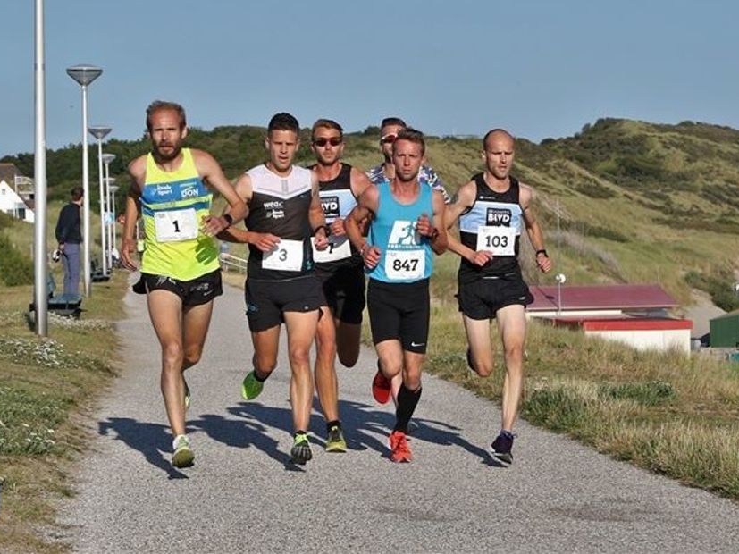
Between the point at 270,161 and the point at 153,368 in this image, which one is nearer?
the point at 270,161

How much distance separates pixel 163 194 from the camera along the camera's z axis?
31.9 feet

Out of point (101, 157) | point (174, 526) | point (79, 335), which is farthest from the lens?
point (101, 157)

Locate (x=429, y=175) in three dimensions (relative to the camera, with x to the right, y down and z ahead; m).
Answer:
(0.45, -0.76, 11.47)

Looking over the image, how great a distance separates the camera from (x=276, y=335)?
10.5 metres

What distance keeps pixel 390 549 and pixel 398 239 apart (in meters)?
3.19

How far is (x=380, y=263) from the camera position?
34.2 feet

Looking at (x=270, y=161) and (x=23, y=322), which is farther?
(x=23, y=322)

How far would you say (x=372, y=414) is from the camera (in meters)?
13.8

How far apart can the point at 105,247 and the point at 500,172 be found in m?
52.2

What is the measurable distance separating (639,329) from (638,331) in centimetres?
36

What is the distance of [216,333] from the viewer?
2573 centimetres

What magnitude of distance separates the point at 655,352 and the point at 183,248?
48.4 feet

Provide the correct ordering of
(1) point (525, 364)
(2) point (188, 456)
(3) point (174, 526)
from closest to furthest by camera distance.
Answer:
(3) point (174, 526) < (2) point (188, 456) < (1) point (525, 364)

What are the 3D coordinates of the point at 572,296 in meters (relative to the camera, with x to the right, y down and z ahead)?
(7.77, 0.74, 58.48)

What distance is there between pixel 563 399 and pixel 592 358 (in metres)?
6.17

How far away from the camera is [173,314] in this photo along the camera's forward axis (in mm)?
9874

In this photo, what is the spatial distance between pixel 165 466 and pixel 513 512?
2.72 metres

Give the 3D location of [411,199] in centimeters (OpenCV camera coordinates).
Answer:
(29, -53, 1044)

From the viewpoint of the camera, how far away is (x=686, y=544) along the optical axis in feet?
25.3

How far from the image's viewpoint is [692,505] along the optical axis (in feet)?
29.0

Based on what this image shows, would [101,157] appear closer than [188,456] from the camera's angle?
No

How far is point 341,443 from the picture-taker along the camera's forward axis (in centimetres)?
1082
